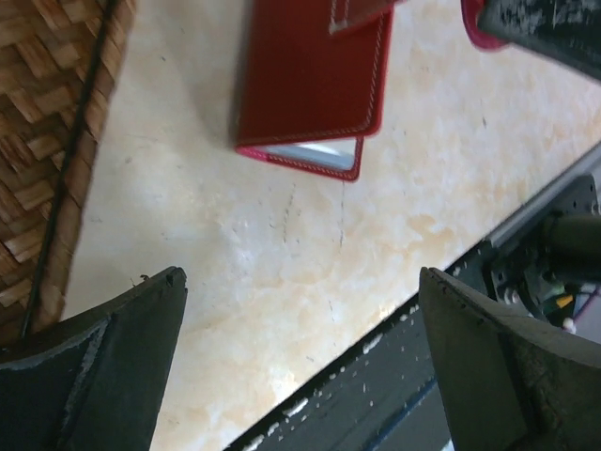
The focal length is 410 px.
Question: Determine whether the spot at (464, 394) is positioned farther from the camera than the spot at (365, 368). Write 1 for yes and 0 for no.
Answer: 0

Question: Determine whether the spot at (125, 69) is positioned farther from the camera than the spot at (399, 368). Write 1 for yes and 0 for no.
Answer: 0

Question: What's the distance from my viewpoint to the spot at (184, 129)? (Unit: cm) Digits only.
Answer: 18.6

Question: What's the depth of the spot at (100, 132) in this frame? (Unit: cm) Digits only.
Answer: 16.7

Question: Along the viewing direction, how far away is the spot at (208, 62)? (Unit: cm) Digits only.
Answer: 19.1

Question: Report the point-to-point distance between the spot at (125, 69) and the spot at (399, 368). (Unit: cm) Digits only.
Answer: 23.9

